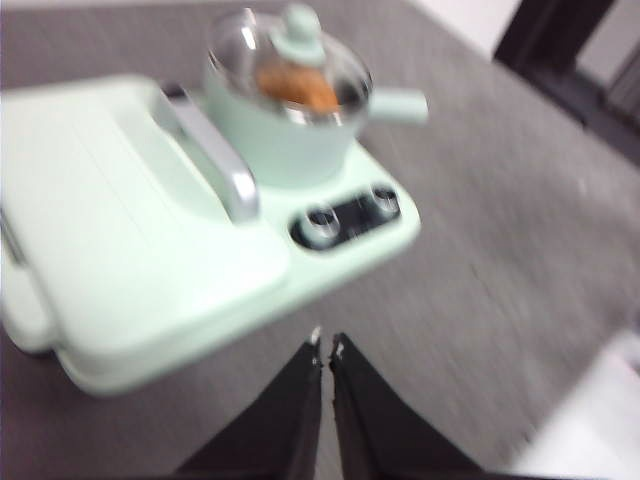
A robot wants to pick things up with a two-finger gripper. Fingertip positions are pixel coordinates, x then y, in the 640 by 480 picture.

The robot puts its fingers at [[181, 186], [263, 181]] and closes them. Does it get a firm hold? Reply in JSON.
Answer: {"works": true}

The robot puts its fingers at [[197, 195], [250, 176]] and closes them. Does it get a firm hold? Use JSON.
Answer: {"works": true}

